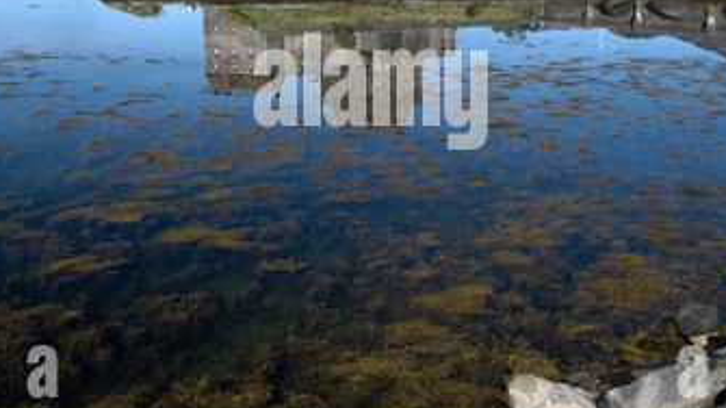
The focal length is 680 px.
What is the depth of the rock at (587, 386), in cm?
650.8
